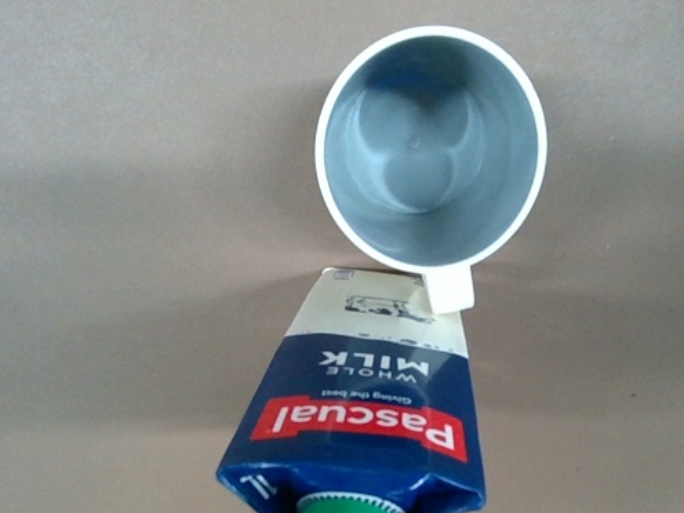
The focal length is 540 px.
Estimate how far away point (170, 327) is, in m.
0.309
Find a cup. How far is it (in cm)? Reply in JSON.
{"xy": [432, 137], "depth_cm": 25.5}
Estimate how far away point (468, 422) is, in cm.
14.5
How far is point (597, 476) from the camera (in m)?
0.354
